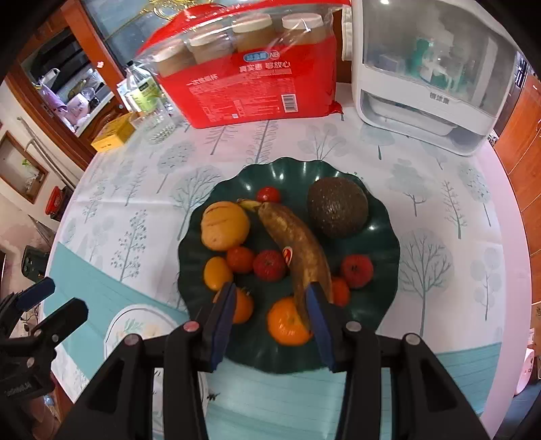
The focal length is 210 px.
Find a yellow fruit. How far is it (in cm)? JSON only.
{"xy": [224, 222], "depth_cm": 20.1}
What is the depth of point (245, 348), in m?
0.182
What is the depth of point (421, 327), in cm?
16.7
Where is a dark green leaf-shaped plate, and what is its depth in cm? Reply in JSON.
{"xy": [252, 347], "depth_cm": 18.4}
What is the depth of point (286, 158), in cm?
25.2
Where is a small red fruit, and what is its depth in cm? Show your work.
Position in the image: (269, 193)
Edges: (257, 194), (280, 195)
Span in pixels = sqrt((280 - 257)^2 + (195 - 194)^2) = 23 px
Real span: about 2.8 cm
Distance = focal length * real span / span in pixels = 210 * 2.8 / 23 = 25.6 cm
